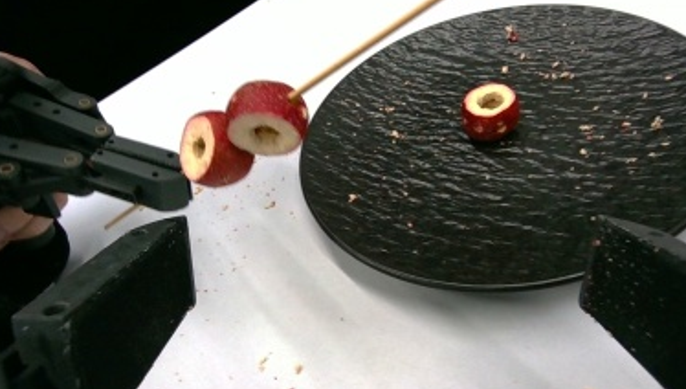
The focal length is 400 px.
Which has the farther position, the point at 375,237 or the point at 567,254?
the point at 375,237

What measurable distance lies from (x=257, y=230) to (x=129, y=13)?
55.1cm

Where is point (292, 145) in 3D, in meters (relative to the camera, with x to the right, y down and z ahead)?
(-0.018, -0.017, 0.143)

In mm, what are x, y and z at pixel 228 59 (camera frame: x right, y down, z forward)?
(-122, -144, 426)

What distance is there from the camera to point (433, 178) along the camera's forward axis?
0.682ft

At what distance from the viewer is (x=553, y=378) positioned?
142 millimetres

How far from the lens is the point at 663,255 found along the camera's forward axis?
70mm

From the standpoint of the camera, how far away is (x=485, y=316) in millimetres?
165

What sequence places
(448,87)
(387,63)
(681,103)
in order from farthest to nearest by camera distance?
(387,63) > (448,87) > (681,103)

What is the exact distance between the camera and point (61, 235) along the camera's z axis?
26.9 cm

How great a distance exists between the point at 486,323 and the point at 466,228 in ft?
0.135

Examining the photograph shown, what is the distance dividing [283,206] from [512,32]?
0.605ft

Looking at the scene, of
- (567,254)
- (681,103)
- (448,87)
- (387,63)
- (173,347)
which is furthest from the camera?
(387,63)

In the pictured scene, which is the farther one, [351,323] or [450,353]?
[351,323]

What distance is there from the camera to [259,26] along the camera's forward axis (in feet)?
1.494

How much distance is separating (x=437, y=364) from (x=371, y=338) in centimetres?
3.1

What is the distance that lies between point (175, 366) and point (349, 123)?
16.7 cm

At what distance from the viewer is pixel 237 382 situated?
185mm

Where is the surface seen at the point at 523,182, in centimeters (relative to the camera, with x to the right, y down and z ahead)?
(8.6, -0.6, 18.7)

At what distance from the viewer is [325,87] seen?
32.4cm

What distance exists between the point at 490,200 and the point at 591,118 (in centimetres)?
6.9

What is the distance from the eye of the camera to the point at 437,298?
177 mm
